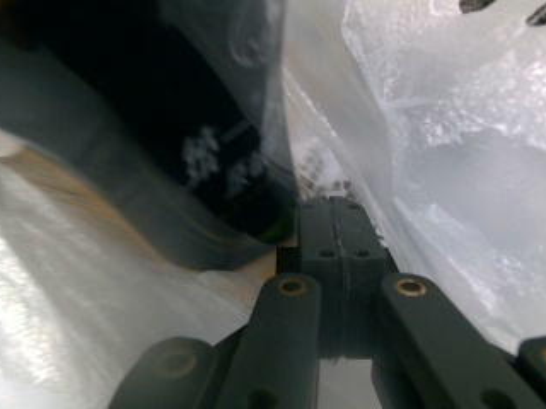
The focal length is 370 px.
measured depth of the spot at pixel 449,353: 5.2 cm.
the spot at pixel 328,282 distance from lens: 7.9 cm.
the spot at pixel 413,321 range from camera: 5.9 cm.
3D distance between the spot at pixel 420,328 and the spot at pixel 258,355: 2.6 cm.
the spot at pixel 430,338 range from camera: 5.5 cm.
